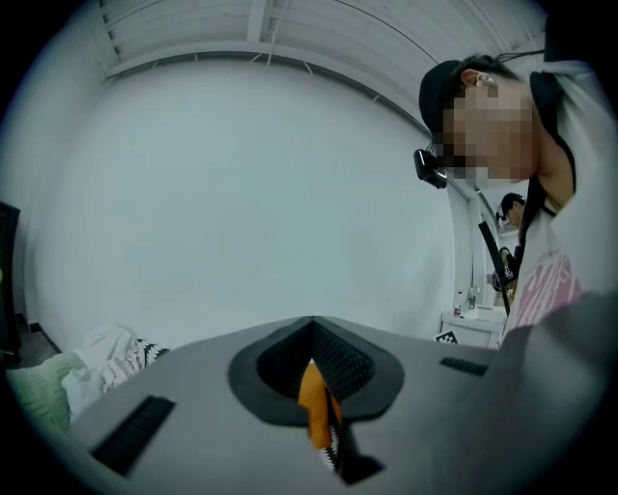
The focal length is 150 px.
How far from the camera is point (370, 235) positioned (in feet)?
2.434

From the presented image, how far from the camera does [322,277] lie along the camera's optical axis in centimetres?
64.4

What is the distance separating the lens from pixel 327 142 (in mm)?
727

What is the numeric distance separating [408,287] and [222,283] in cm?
102.6

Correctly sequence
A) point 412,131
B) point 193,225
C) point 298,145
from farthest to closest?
point 412,131 > point 298,145 > point 193,225

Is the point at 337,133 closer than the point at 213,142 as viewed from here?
No

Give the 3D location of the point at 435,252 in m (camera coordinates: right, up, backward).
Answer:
(0.979, -0.045, -0.910)

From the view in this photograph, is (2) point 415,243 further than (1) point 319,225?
Yes

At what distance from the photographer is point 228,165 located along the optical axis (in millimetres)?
569

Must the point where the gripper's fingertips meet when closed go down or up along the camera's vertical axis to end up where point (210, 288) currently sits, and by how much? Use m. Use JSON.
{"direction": "down", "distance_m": 0.112}

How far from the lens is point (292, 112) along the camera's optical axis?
683 millimetres

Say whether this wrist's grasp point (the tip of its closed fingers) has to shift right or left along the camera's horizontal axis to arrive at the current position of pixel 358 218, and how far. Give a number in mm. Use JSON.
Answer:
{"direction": "right", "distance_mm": 260}

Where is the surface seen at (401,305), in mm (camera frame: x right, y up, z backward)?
(578, -358, -774)

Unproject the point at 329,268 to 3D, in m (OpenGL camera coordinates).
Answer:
(0.103, -0.098, -0.658)

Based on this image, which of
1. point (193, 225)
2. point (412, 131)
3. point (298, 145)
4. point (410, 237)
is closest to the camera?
point (193, 225)

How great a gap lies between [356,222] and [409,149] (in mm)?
978

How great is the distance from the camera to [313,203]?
26.25 inches

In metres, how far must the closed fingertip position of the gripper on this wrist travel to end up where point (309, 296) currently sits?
0.534

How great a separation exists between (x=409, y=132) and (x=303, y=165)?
125.5 cm

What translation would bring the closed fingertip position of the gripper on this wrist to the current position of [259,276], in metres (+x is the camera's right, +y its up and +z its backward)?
(-0.202, -0.068, -0.458)

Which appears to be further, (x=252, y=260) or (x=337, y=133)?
(x=337, y=133)

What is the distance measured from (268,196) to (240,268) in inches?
12.87

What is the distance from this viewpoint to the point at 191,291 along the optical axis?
0.480 meters

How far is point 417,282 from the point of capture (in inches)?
32.57

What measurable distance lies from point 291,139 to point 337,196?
394mm

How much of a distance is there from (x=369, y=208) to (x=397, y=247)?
29.6 centimetres

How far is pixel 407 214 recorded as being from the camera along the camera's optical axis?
33.40 inches
